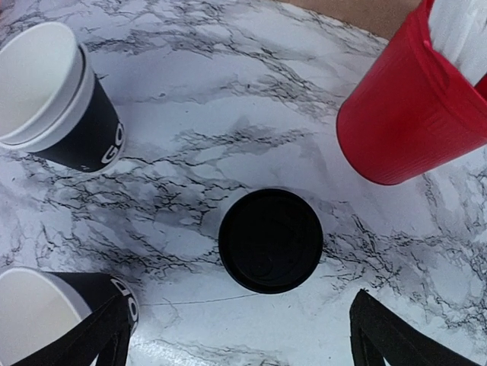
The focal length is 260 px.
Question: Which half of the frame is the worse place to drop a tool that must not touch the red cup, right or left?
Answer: right

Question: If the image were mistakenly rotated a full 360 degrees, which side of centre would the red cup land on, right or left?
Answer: right

